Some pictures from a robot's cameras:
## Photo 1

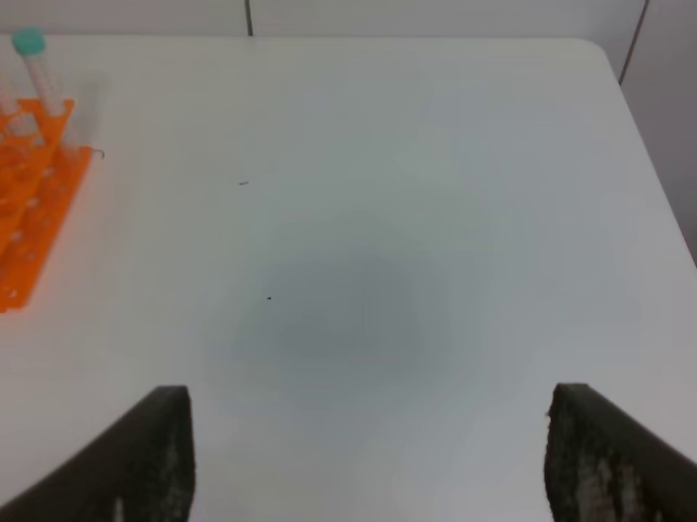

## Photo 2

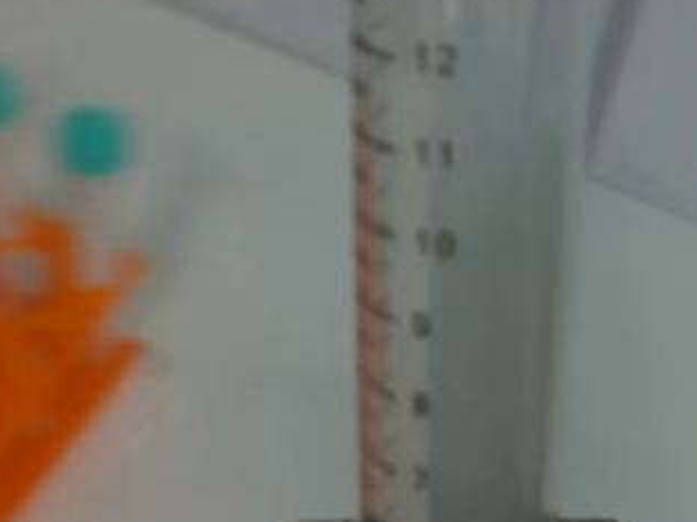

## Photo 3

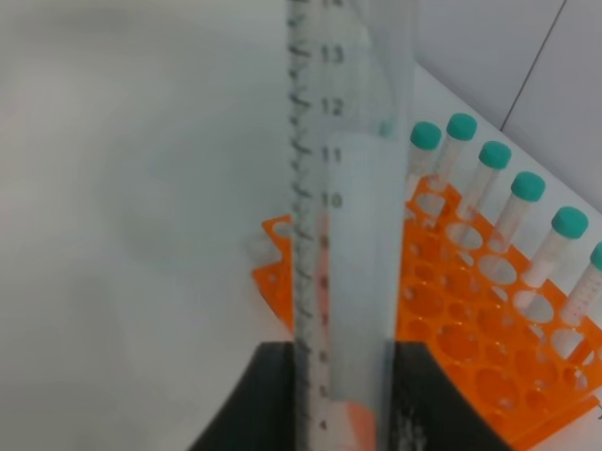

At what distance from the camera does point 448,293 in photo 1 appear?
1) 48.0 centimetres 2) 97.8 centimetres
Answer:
1
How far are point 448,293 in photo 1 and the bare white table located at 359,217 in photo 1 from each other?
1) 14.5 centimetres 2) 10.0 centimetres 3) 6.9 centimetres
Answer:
2
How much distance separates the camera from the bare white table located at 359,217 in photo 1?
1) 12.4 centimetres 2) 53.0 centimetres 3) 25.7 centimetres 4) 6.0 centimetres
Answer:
2
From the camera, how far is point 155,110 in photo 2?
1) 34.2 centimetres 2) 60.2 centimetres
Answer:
2
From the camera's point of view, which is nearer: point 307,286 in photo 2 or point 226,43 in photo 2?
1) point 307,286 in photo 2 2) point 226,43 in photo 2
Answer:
1
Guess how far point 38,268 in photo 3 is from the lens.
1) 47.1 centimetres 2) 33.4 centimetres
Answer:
1
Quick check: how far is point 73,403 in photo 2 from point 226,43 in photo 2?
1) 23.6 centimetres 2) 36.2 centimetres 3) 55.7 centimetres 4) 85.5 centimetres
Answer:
1
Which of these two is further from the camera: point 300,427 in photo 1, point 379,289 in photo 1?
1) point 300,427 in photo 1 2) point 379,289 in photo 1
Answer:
2
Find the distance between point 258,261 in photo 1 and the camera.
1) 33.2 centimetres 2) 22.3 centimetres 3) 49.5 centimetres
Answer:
3
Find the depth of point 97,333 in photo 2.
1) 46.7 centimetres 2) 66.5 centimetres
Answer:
1
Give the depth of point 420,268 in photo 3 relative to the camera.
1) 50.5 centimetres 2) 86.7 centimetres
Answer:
1
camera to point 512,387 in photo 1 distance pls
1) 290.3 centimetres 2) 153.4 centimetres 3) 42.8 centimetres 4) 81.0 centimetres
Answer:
3
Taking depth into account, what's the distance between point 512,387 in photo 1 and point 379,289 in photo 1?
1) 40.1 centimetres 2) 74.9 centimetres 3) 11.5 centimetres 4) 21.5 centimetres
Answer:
3
